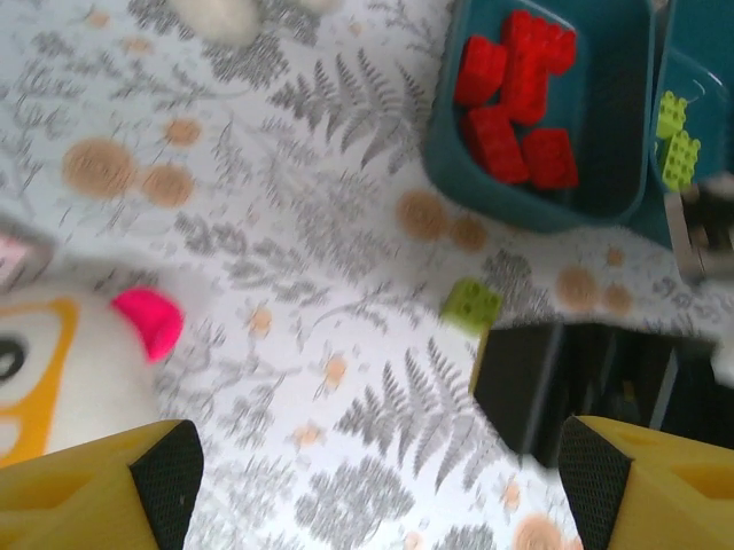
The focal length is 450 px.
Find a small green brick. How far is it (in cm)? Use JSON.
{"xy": [473, 306], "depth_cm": 31.2}
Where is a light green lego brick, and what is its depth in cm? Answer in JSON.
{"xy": [671, 117], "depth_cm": 41.2}
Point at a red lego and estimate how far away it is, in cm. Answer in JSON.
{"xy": [546, 146], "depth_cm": 35.5}
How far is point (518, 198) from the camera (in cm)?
28.2
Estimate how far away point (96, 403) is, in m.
0.187
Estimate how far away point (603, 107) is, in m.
0.379
